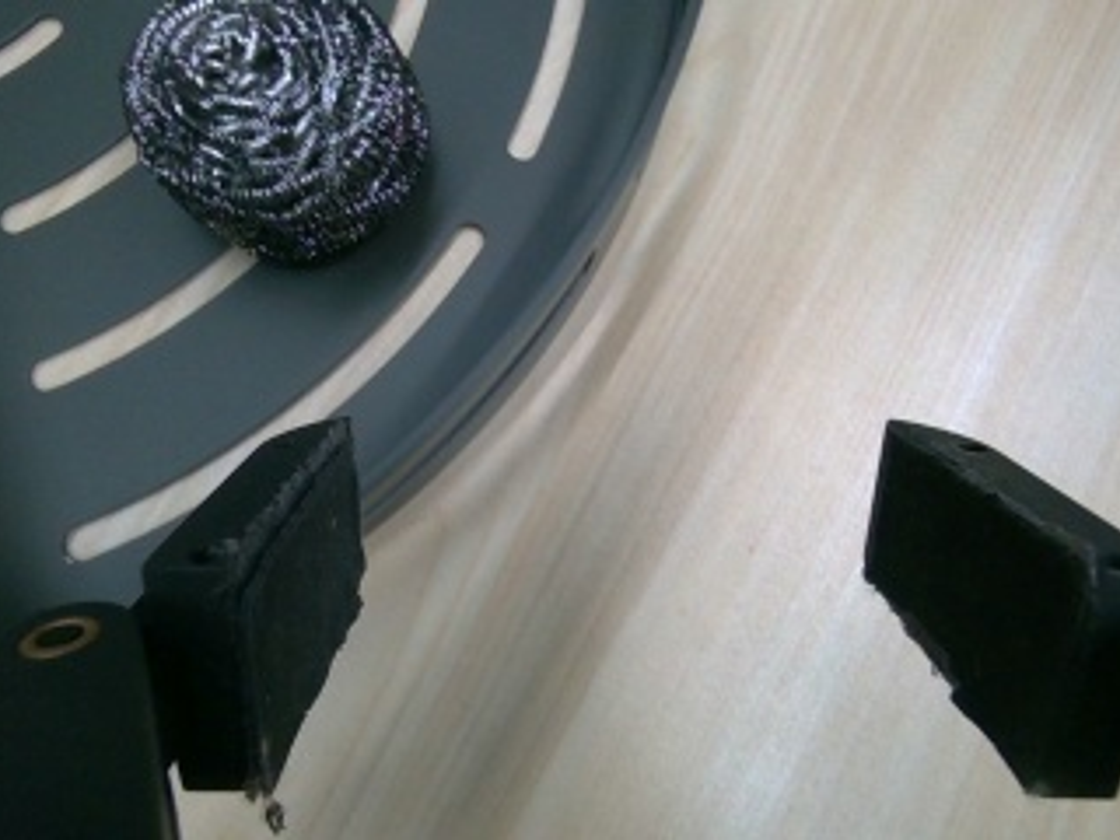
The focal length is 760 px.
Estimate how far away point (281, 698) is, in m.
0.073
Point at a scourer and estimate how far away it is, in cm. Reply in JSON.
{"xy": [278, 120], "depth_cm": 14.5}
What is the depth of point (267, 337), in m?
0.179
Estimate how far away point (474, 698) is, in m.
0.165
